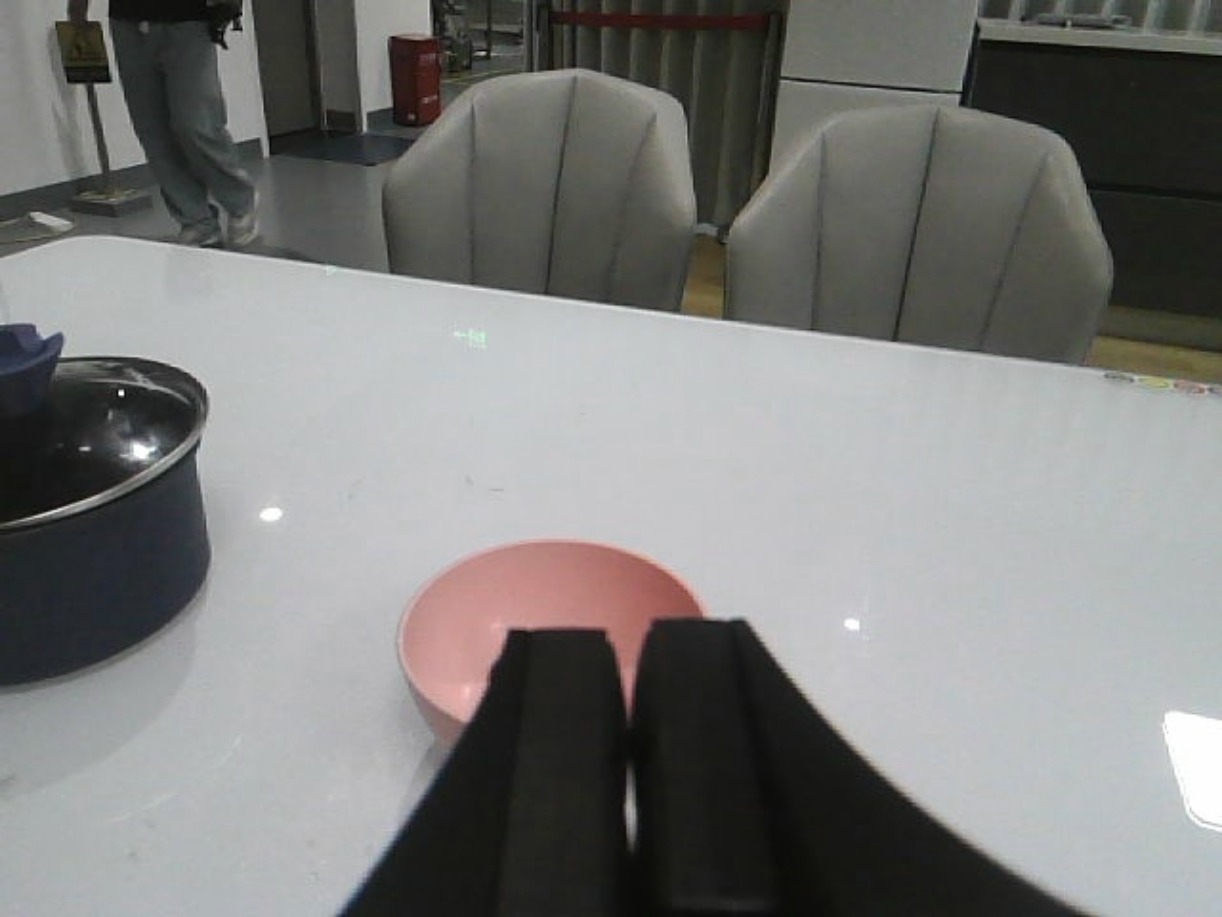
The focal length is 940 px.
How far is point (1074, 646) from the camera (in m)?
0.501
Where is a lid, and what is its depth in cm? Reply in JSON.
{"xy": [96, 428], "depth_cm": 46.8}
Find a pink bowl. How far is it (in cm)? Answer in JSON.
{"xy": [531, 583], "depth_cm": 45.3}
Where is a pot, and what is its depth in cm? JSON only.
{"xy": [104, 530], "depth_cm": 42.2}
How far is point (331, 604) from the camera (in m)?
0.503
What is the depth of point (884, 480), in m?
0.652
